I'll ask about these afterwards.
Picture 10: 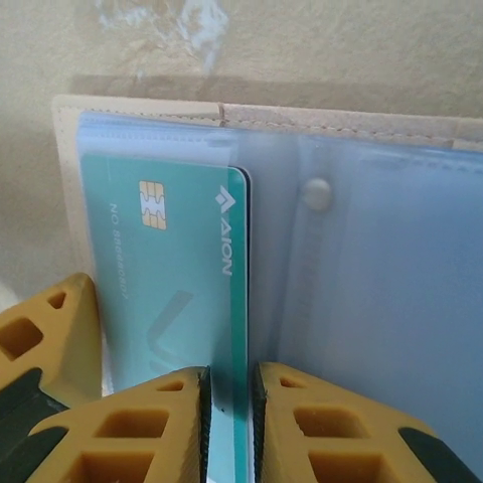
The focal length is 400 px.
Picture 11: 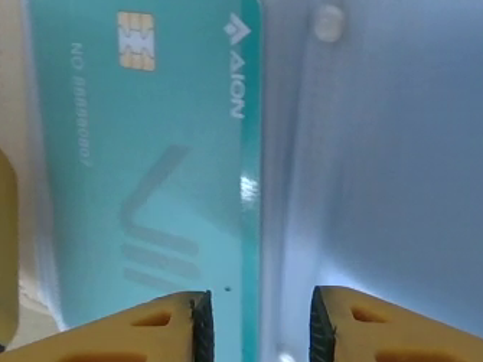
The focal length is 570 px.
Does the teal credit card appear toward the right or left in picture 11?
Left.

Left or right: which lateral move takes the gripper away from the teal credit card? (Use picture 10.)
Right.

